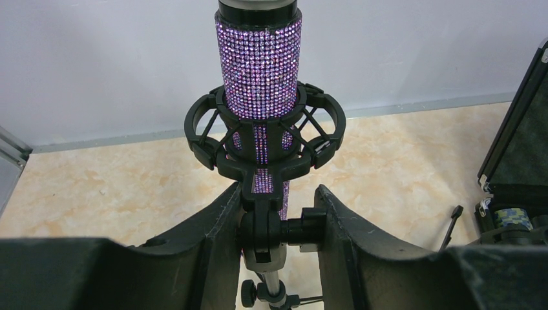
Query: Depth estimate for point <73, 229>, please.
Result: The camera is 43.1 centimeters from point <73, 229>.
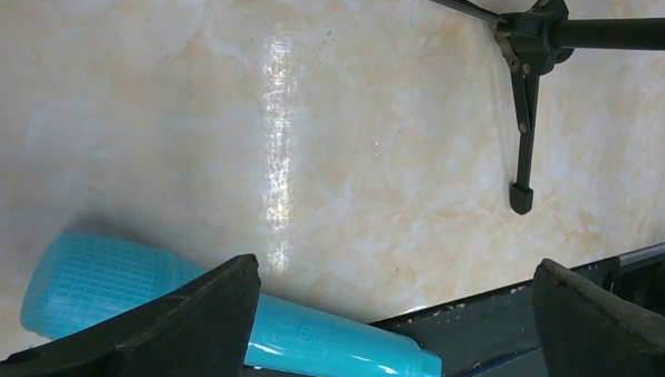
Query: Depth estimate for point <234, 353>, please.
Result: The camera is 13.2 centimeters from point <234, 353>.
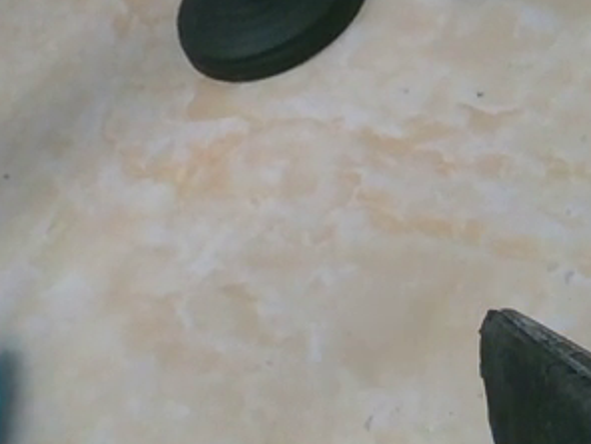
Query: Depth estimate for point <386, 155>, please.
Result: The camera is 38.1 centimeters from point <386, 155>.
